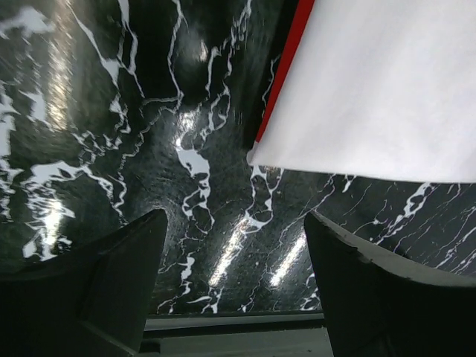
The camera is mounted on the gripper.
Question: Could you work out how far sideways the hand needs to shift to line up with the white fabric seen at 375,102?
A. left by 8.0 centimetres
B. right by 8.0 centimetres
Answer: B

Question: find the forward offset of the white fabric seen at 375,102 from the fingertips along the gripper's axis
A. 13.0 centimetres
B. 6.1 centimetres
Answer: B

